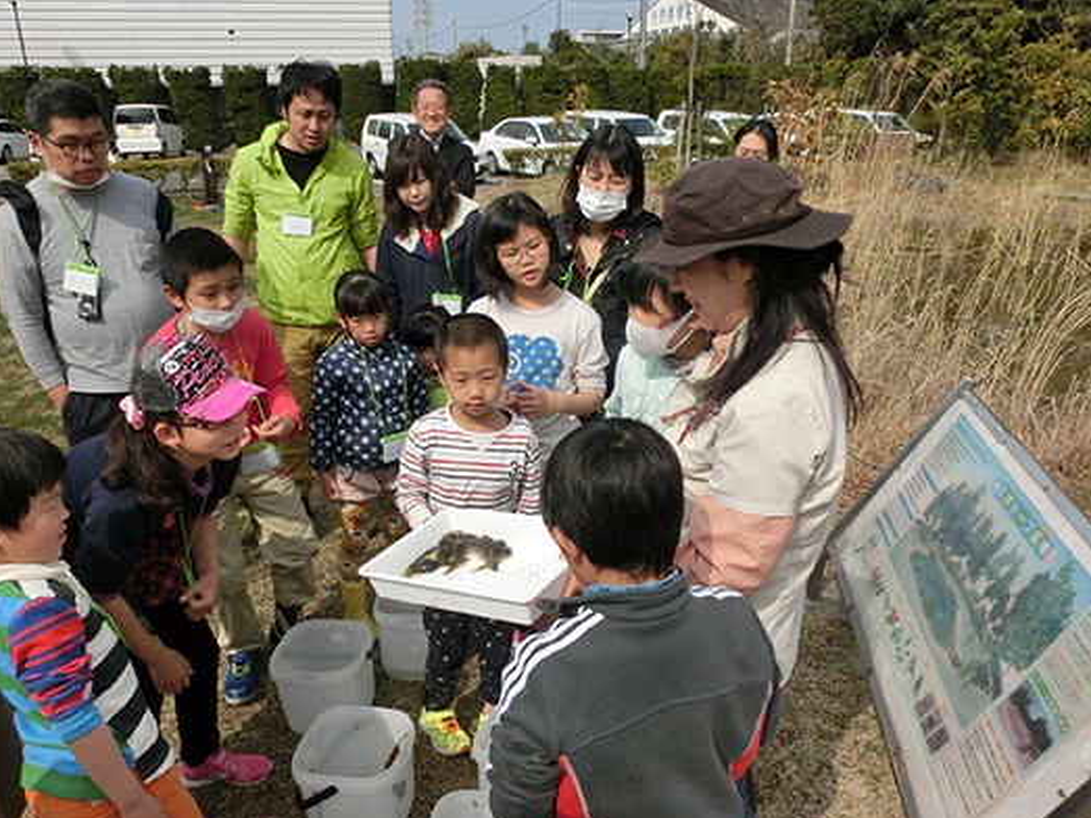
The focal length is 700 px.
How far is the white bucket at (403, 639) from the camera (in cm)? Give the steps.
Edge pixels: (396, 601), (408, 681)
Physical span ~ 32.7 cm
Span in pixels = sqrt((408 - 396)**2 + (681 - 601)**2) = 81 px
Depth = focal length * physical span / span in pixels = 700 * 32.7 / 81 = 282.6 cm
